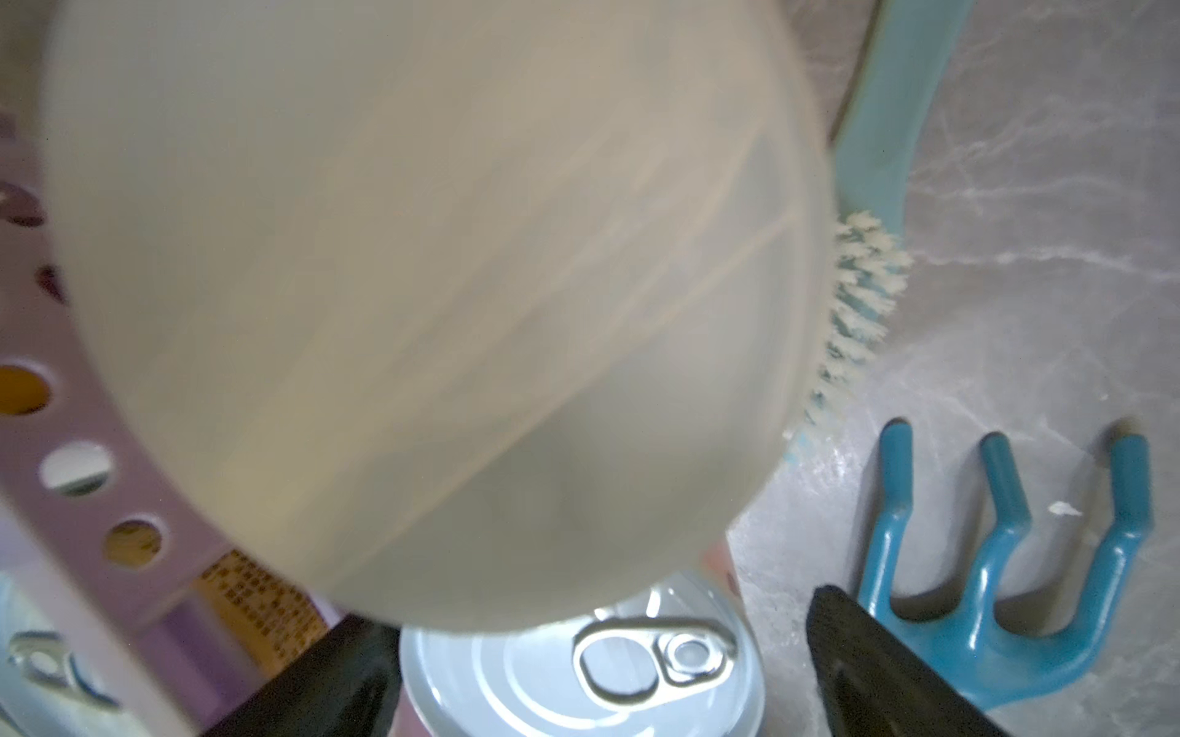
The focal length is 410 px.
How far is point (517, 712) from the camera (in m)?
0.095
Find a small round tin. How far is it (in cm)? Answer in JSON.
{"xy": [653, 666], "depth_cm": 8.9}
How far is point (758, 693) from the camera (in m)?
0.085
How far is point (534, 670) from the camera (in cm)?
9.2
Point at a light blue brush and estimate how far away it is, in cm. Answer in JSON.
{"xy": [916, 29], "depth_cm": 9.9}
